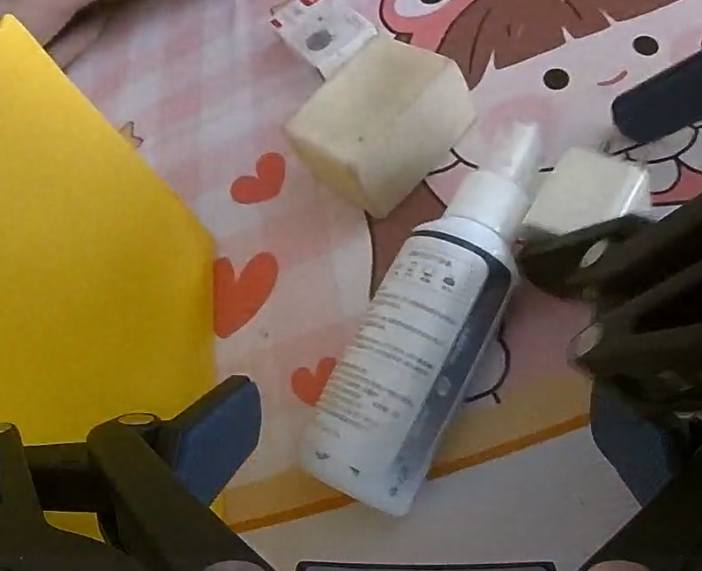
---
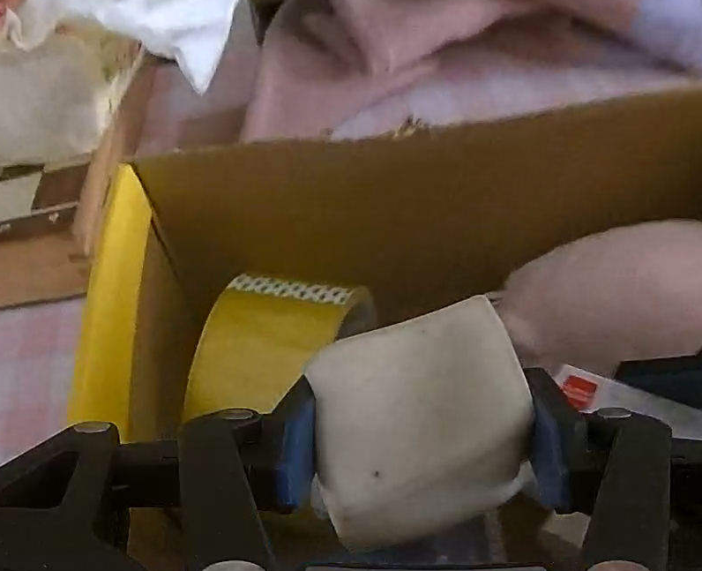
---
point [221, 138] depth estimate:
386 millimetres
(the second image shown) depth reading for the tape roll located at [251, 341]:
201 millimetres
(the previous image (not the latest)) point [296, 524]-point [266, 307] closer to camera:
point [296, 524]
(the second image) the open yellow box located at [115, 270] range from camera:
186 millimetres
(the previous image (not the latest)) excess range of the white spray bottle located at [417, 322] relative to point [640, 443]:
56 millimetres
